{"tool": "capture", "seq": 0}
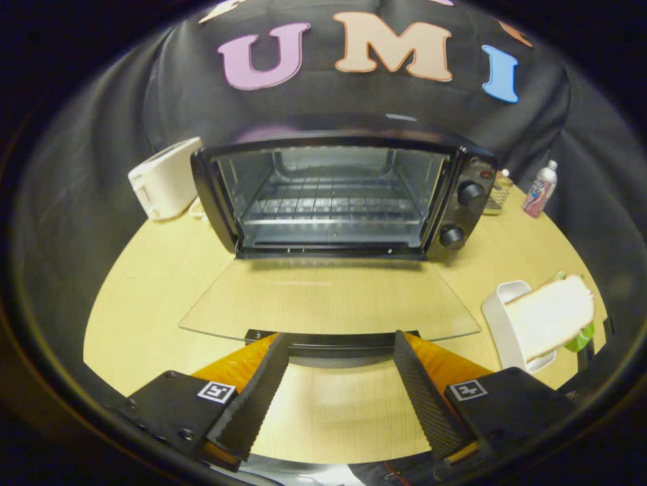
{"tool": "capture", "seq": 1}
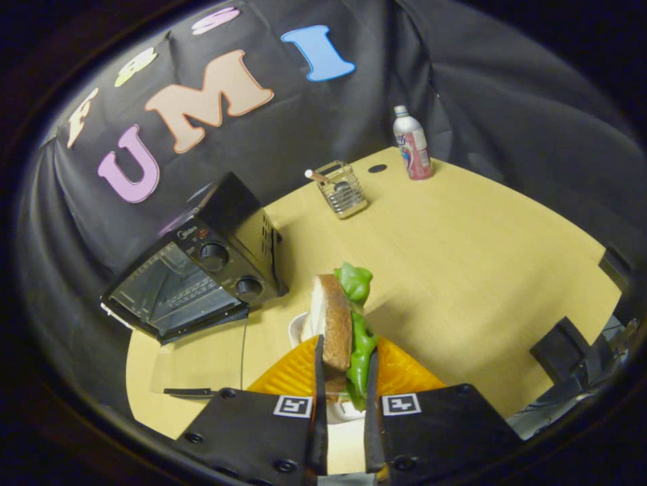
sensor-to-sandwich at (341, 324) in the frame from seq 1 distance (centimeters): 11
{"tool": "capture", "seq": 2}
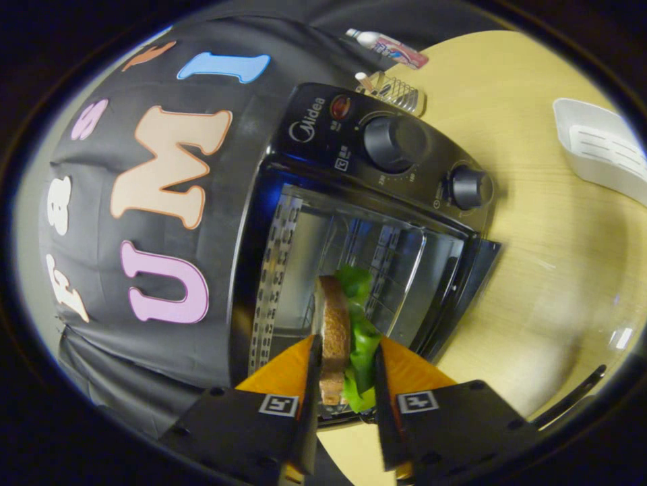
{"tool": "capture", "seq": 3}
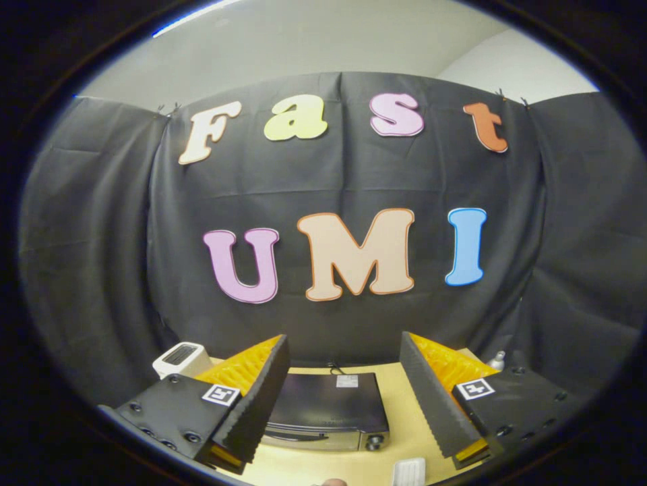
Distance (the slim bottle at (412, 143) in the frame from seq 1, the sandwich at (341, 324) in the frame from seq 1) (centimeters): 44
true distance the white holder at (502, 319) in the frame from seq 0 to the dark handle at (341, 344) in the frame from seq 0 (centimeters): 20
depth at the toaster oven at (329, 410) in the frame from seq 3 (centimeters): 32
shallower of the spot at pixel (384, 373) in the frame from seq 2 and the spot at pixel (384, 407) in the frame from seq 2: spot at pixel (384, 407) in the frame from seq 2
